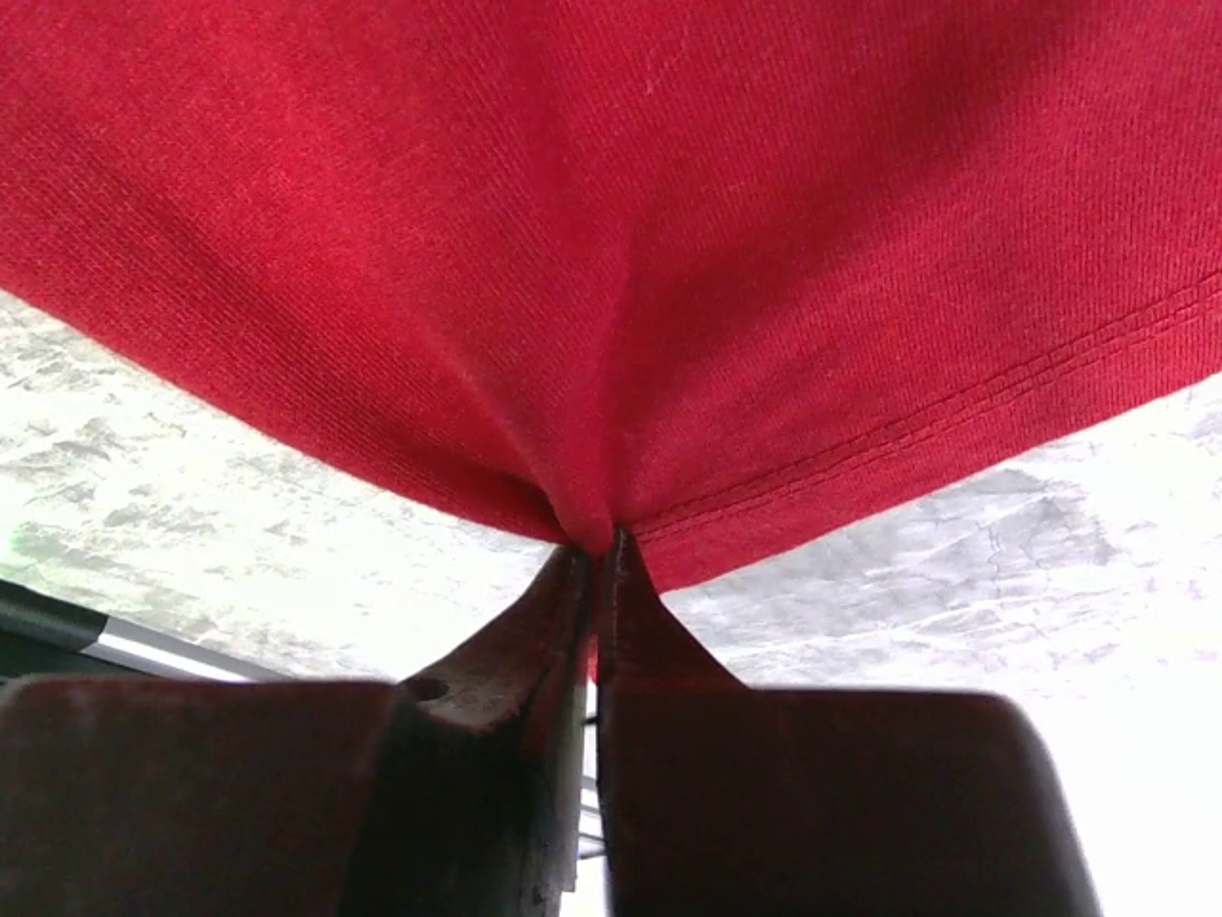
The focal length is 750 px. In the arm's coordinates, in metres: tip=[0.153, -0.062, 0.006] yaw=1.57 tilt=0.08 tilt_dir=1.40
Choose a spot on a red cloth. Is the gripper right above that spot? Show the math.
Red cloth: at (718, 277)
Spot straight below the gripper: (598, 542)
Error right in the image ≈ 0.019 m
Error up in the image ≈ 0.063 m
Image right, in the arm's axes = (cos(yaw), sin(yaw)) = (cos(1.57), sin(1.57)) = (0.001, 1.000)
Image up, in the arm's axes = (-sin(yaw), cos(yaw)) = (-1.000, 0.001)
Move = error right × image right + error up × image up = 0.019 × (0.001, 1.000) + 0.063 × (-1.000, 0.001) = (-0.063, 0.019) m
Target = tip + move = (0.153, -0.062) + (-0.063, 0.019) = (0.090, -0.043) m
Distance to move = √((-0.063)² + 0.019²) = 0.066 m
Lined up (within 0.02 m)? 0.066 ≥ 0.02, so no
